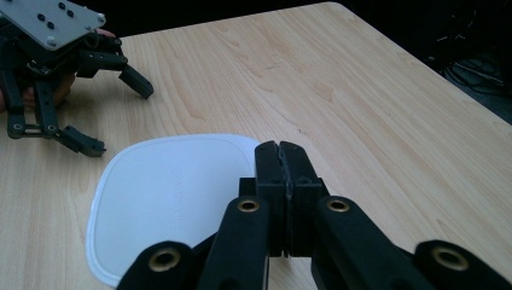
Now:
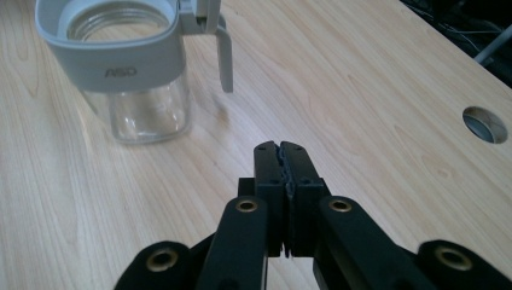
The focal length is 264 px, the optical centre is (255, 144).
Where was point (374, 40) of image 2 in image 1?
[465, 166]
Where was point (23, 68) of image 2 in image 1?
[80, 200]
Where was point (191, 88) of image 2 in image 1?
hidden
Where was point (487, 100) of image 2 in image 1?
out of view
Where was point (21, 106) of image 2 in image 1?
[69, 252]
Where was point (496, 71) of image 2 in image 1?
out of view
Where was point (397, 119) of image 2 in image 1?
out of view
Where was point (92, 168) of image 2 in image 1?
out of view
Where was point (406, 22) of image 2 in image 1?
[502, 139]
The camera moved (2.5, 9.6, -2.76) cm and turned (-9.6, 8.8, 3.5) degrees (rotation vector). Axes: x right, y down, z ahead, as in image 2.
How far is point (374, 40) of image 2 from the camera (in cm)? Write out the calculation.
Match in image 1: (465, 166)
Lens distortion: small
With the camera's turn undone = (465, 166) rotated by (9.6, -8.8, -3.5) degrees = (406, 111)
Parallax in y = 111 - 40 = 71 px
Pixels from centre = 111 - 144 = -33 px
Depth = (focal length · move down - pixels from centre · move ahead) / parallax = (264 · 9.6 - (-33) · (-2.76)) / 71 = (2534.4 - 91.08) / 71 = 2443.32 / 71 = 34.4 cm
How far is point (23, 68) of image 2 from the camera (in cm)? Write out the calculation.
Match in image 1: (80, 200)
Lens distortion: small
With the camera's turn undone = (80, 200) rotated by (9.6, -8.8, -3.5) degrees = (23, 172)
Parallax in y = 172 - 68 = 104 px
Pixels from centre = 172 - 144 = 28 px
Depth = (focal length · move down - pixels from centre · move ahead) / parallax = (264 · 9.6 - 28 · (-2.76)) / 104 = (2534.4 - (-77.28)) / 104 = 2611.68 / 104 = 25.1 cm
